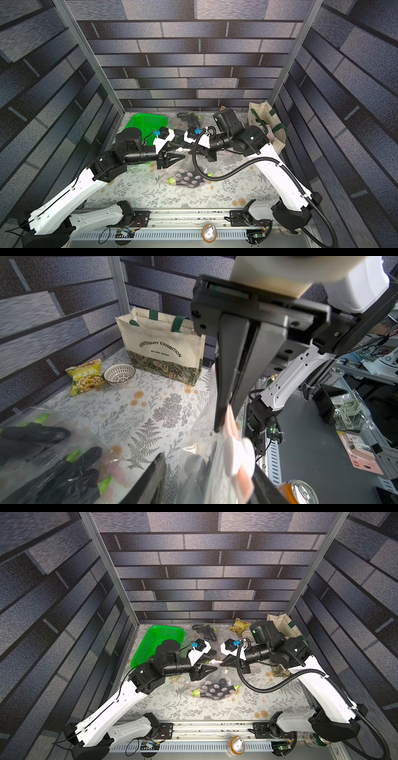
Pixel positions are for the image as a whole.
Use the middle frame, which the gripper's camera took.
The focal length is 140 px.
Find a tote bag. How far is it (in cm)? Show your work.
Pixel: (163, 349)
Edge pixels: (119, 328), (203, 356)
Size in the image = sqrt((203 - 119)^2 + (356 - 328)^2) = 89 px
Physical size ≈ 35.3 cm
Distance from the camera = focal length * physical size / size in the image = 140 * 35.3 / 89 = 55.5 cm
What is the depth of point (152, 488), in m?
0.07
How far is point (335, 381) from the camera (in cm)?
63.6
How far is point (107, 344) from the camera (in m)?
0.73
